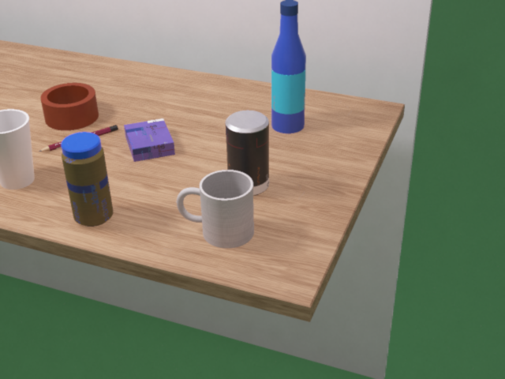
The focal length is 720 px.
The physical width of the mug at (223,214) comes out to 4.4 inches.
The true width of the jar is 2.3 inches.
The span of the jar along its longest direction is 5.5 inches.
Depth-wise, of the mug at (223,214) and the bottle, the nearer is the mug.
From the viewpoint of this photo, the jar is 40.6 inches away.
